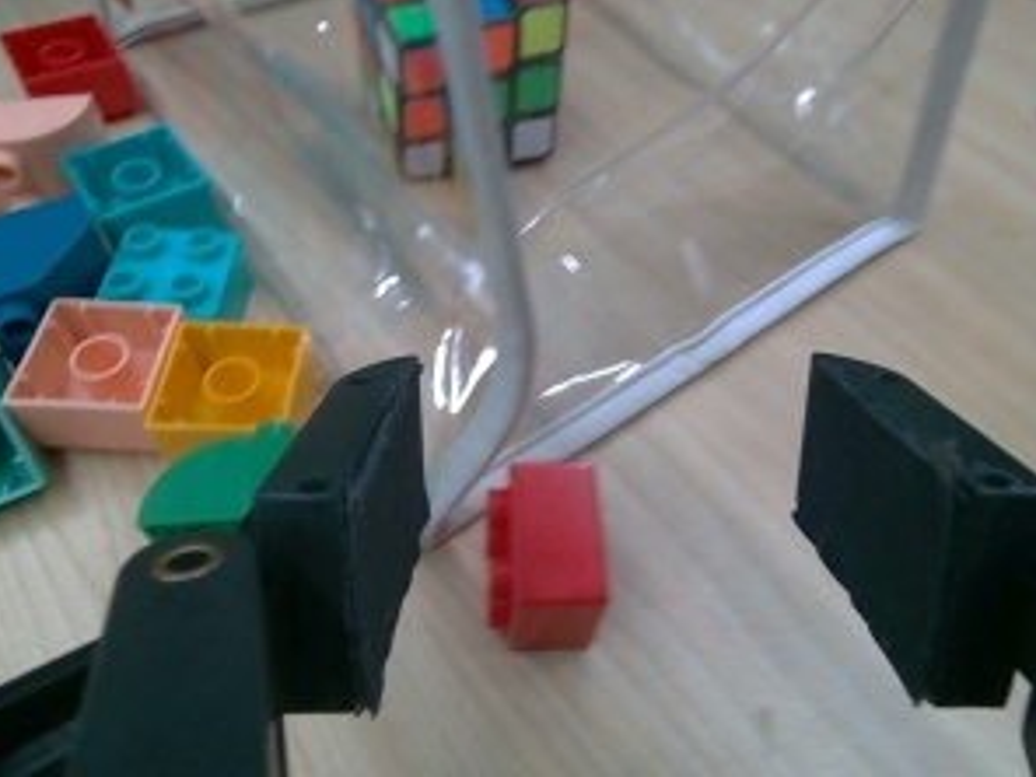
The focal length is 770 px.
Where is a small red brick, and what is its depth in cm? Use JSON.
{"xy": [547, 554], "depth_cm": 15.3}
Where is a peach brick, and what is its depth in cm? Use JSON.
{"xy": [92, 365], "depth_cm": 18.7}
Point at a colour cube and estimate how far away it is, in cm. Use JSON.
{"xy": [533, 85], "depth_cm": 24.6}
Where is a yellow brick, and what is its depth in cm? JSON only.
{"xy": [232, 383], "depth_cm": 18.7}
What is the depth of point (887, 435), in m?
0.080
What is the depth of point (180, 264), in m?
0.206
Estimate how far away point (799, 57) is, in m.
0.332
